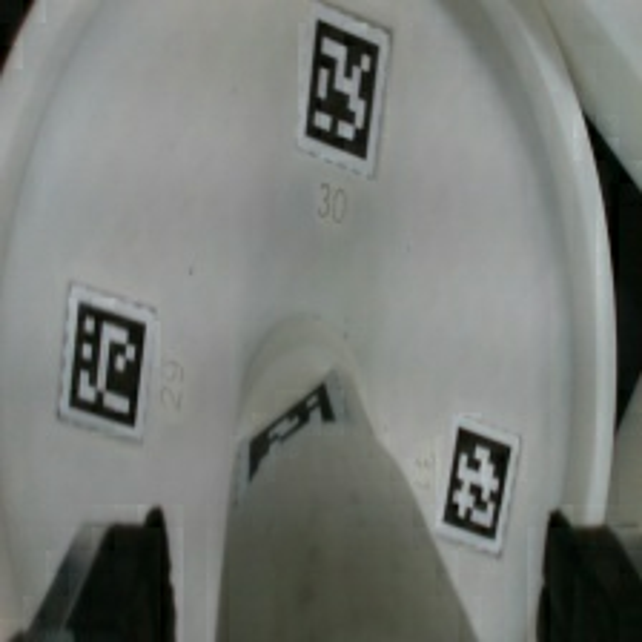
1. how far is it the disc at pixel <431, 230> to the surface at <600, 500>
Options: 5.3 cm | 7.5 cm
7.5 cm
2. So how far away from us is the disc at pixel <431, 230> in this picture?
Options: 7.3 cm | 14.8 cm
14.8 cm
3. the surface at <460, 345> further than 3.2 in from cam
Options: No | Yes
Yes
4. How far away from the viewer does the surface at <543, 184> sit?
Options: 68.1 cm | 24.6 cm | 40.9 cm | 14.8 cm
14.8 cm
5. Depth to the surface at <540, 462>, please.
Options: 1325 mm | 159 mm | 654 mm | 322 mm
159 mm
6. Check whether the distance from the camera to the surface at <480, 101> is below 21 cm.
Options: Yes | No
Yes
